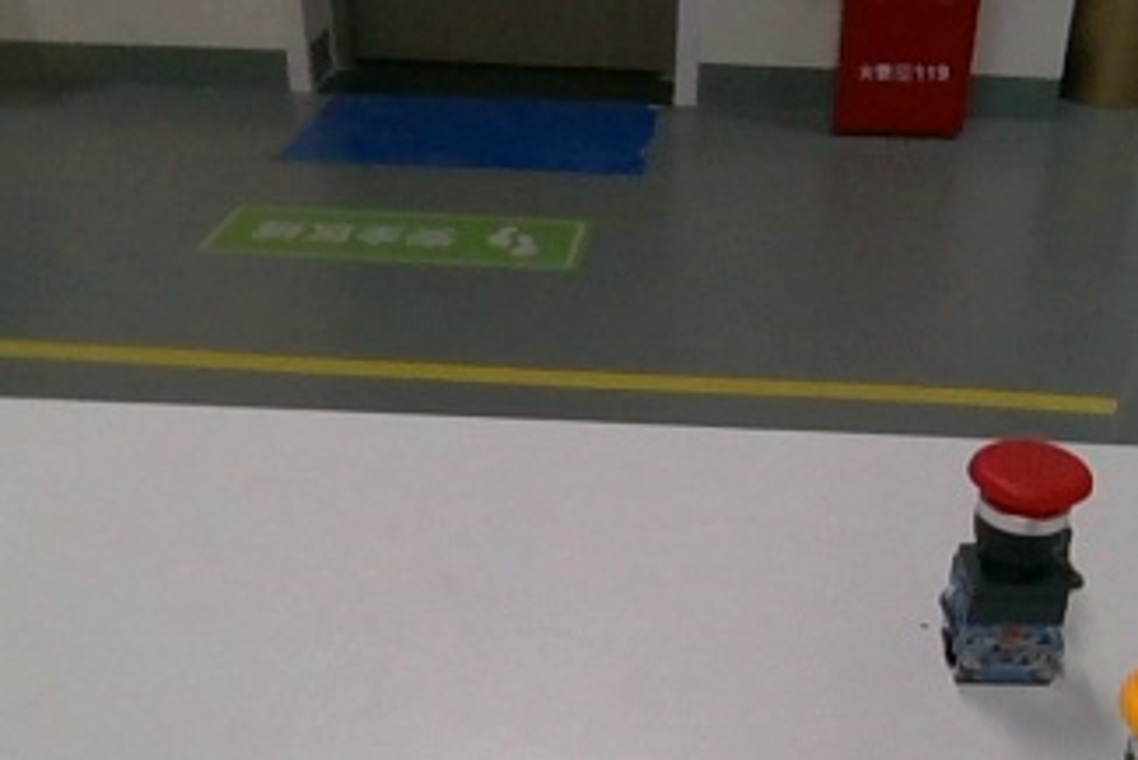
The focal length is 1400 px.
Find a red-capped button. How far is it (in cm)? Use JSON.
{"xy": [1024, 478], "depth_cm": 42.7}
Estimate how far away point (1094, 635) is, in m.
0.480
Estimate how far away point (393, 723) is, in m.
0.438
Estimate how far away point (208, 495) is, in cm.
55.4
